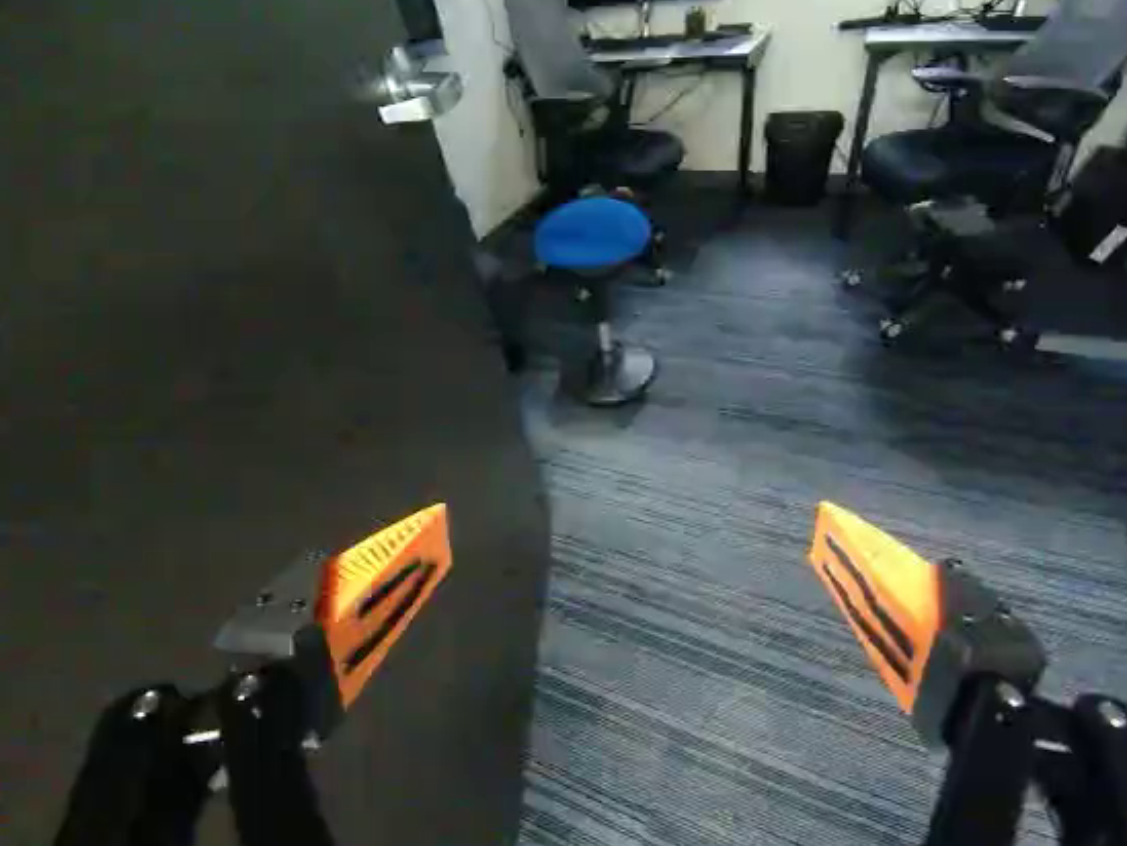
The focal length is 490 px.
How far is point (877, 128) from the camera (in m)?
2.401
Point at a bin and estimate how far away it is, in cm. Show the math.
Pixel: (803, 152)
Endpoints: (765, 157), (831, 159)
Size in pixels = √((831 − 765)² + (159 − 157)²) = 66 px
Real size ≈ 31.5 cm
Depth = focal length × real size ÷ size in pixels = 490 × 31.5 ÷ 66 = 233.9 cm
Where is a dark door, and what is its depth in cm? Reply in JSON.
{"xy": [210, 304], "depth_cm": 30.8}
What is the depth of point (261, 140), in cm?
35.8
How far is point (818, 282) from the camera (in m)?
1.988
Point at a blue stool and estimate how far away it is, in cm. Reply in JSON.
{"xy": [592, 237], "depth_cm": 127.1}
